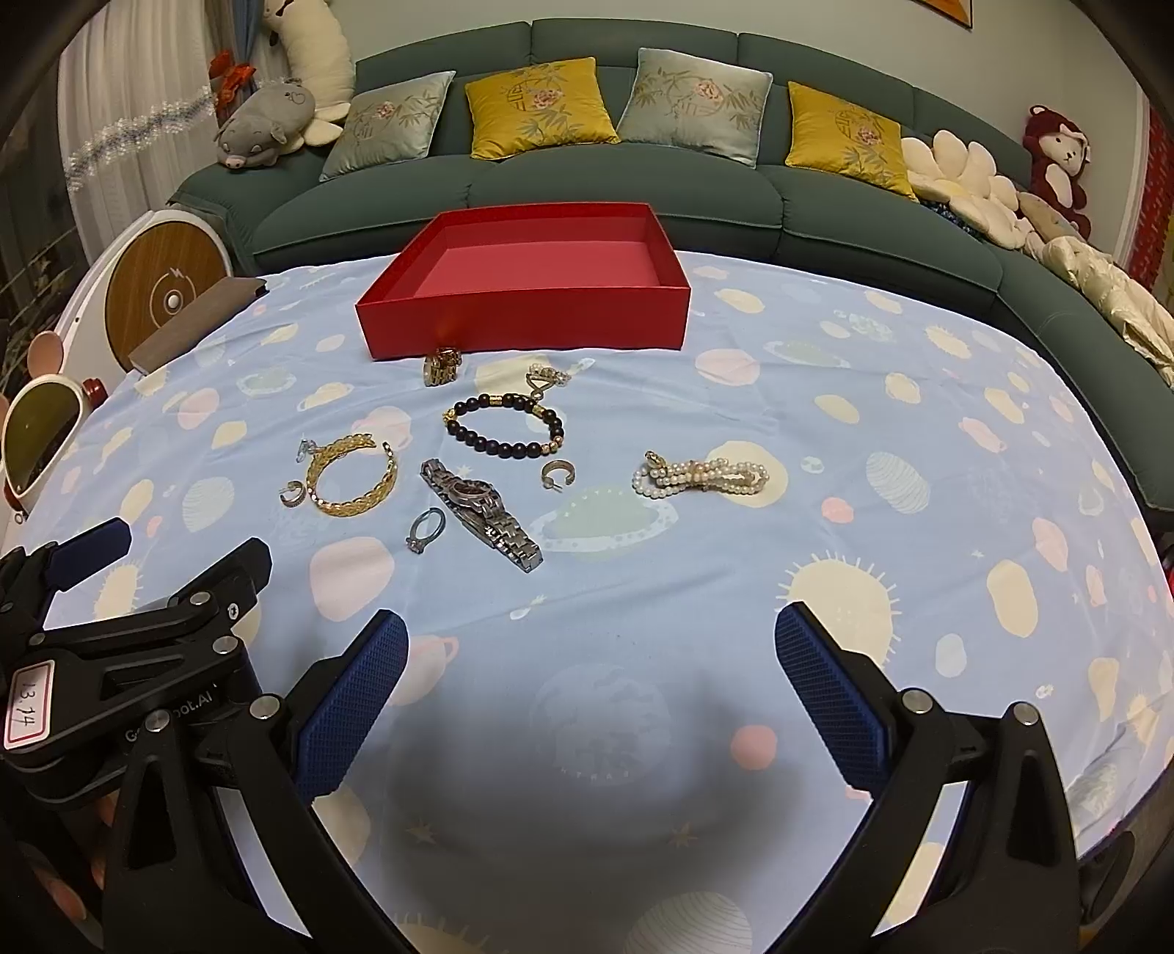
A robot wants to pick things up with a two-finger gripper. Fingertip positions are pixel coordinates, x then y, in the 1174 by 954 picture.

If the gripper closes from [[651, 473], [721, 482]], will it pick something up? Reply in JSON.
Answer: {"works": false, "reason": "slips"}

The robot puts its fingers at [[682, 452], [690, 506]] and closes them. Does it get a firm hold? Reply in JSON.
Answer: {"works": true}

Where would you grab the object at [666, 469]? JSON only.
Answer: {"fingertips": [[682, 452], [687, 505]]}

